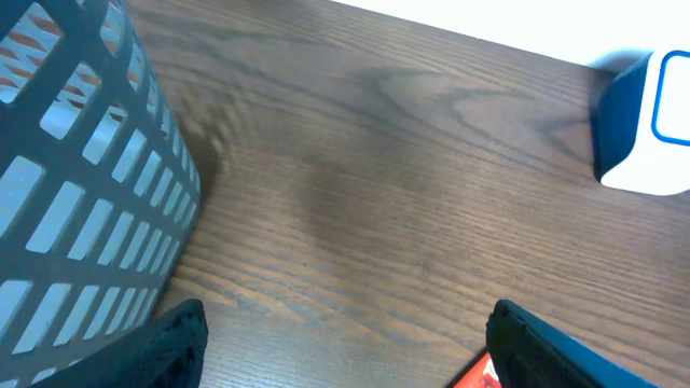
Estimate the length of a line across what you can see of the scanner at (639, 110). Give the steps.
True size ≈ 13.1 cm
Edge pixels: (639, 60), (639, 192)
Size in the image = 192 - 60 = 132 px
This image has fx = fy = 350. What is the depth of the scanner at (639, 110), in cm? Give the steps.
Depth = focal length × true size / size in the image = 350 × 13.1 / 132 = 34.7 cm
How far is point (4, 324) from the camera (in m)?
0.12
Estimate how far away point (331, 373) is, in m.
0.29
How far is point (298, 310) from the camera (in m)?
0.30
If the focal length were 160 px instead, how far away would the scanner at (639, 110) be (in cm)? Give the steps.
Depth = focal length × true size / size in the image = 160 × 13.1 / 132 = 15.9 cm
